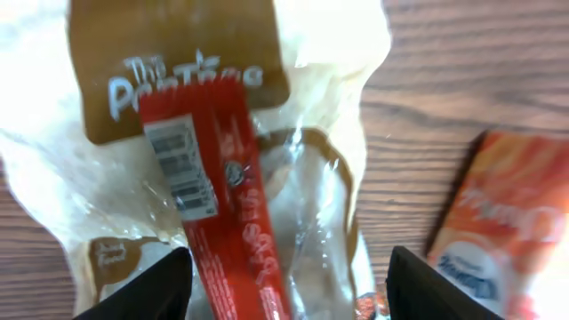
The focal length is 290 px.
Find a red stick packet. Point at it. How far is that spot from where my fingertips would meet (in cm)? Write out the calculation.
Where the fingertips would meet: pixel (282, 262), depth ≈ 9.5 cm
Red stick packet: pixel (194, 116), depth ≈ 8.5 cm
Forward = object depth − fingertip depth = 8.5 − 9.5 = -1.0 cm
Right of the fingertips ≈ -2.6 cm
Down from the fingertips ≈ -4.7 cm
Distance = √(forward² + right² + down²) = √((-1.0)² + (-2.6)² + (-4.7)²) = 5.5 cm
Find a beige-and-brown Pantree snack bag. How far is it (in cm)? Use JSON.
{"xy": [95, 52], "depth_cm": 10.3}
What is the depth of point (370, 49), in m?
0.12
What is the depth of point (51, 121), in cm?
10.7
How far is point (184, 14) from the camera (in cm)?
10.3
